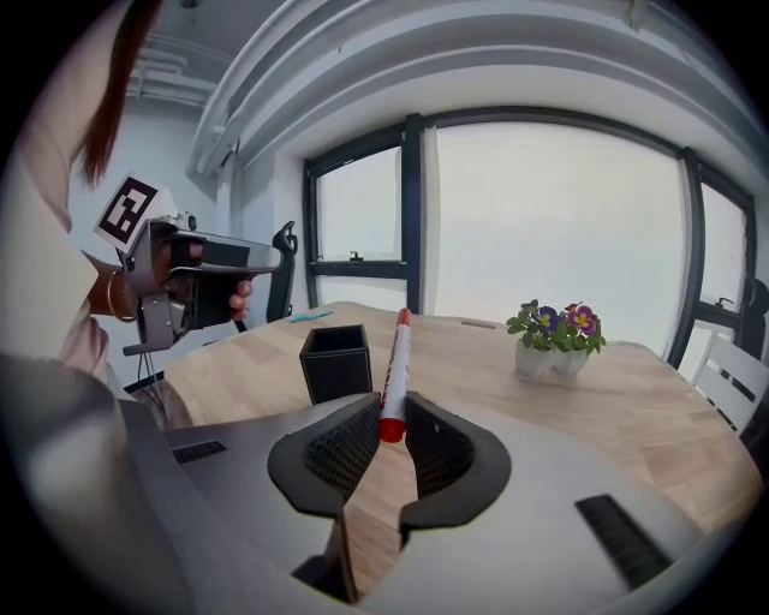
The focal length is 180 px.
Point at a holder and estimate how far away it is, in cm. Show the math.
Pixel: (335, 360)
Opposite edges: (302, 369), (370, 355)
Size in the image = √((370 − 302)² + (369 − 355)²) = 69 px
Actual size ≈ 8.6 cm
Distance = focal length × actual size ÷ size in the image = 180 × 8.6 ÷ 69 = 22.4 cm
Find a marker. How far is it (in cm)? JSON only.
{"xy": [394, 370], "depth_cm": 12.2}
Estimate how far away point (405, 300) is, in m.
1.090
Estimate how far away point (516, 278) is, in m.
0.794
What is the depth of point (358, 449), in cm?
7.8
